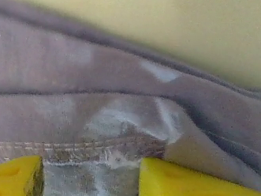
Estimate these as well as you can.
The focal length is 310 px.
The remaining forward travel before the fingers are even with the rumpled stitched hem at (x=74, y=148) is 0.7 centimeters.
For the TCP to aim directly at the rumpled stitched hem at (x=74, y=148), the required in-plane correction is 0.6 centimeters left and 0.2 centimeters up.
